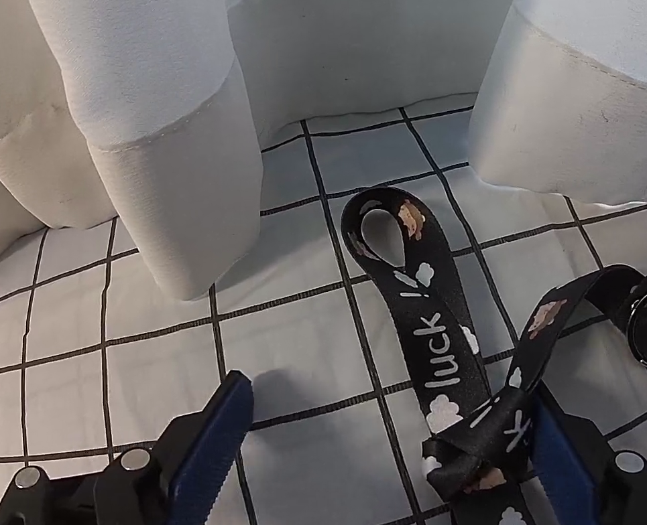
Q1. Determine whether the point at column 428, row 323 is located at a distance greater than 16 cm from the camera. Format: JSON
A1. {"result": false}

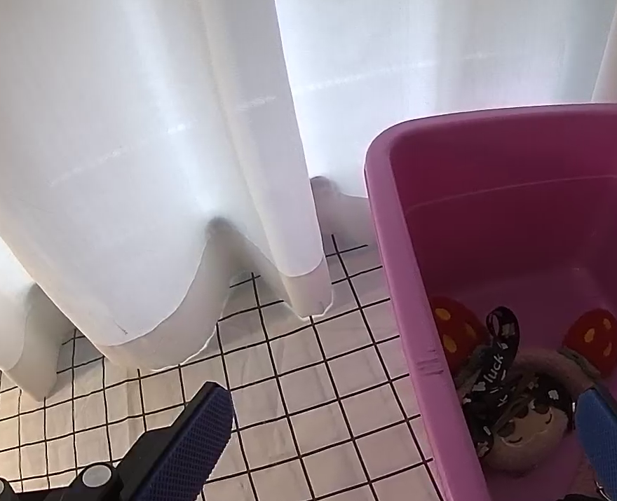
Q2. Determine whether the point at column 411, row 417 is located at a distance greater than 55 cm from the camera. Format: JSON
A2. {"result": false}

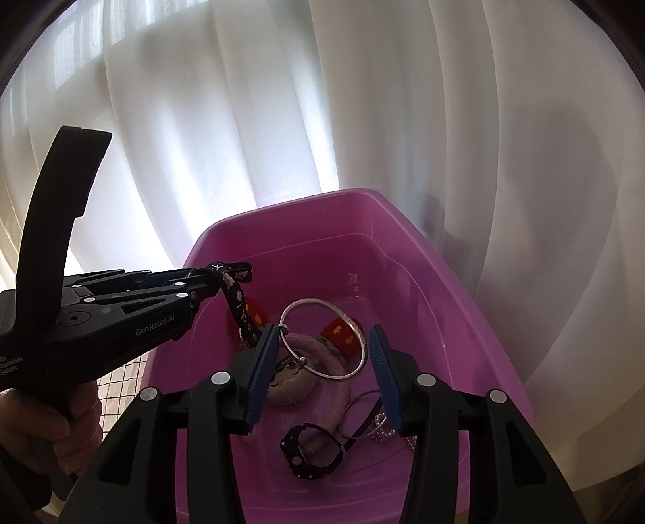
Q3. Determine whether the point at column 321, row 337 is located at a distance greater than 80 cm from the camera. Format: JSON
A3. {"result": false}

